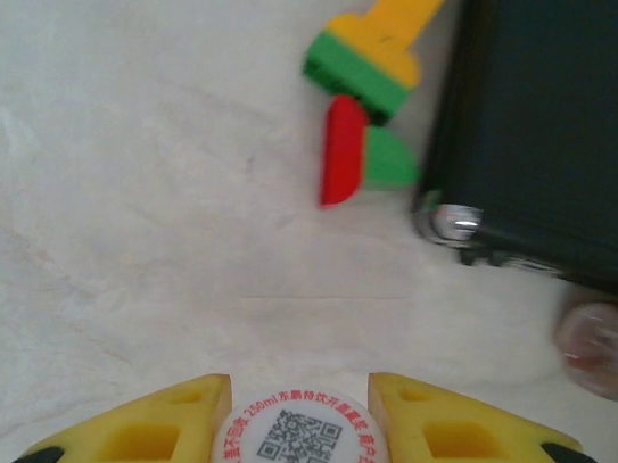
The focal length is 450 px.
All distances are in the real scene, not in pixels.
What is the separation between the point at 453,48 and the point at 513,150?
3.73 inches

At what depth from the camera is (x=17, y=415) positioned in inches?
9.93

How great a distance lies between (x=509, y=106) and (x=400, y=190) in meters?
0.083

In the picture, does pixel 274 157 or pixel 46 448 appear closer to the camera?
pixel 46 448

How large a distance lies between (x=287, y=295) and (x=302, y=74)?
0.141 meters

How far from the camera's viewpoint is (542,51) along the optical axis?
235 millimetres

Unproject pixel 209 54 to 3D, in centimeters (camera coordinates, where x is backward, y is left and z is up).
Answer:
(-28.0, 6.3, 11.3)

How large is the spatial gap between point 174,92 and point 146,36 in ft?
0.132

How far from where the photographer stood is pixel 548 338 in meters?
0.294

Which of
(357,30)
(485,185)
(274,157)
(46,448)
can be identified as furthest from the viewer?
(274,157)

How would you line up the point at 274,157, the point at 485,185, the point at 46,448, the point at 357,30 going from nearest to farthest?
the point at 46,448, the point at 485,185, the point at 357,30, the point at 274,157

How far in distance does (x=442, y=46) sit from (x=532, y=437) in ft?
0.935

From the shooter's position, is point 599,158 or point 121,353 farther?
point 121,353

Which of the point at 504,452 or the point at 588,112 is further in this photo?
the point at 588,112

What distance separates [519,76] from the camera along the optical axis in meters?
0.232

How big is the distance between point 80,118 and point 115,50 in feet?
0.159

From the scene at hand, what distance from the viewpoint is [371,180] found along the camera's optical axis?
257 mm

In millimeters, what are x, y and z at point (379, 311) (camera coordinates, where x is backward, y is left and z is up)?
(-282, -44, -50)

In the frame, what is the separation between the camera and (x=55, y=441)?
0.063 meters

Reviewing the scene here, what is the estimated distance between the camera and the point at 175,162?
0.273 m

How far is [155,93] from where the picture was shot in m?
0.274

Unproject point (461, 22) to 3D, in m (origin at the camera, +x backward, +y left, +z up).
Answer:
(-0.280, -0.095, 0.131)

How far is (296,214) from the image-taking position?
28.0 centimetres
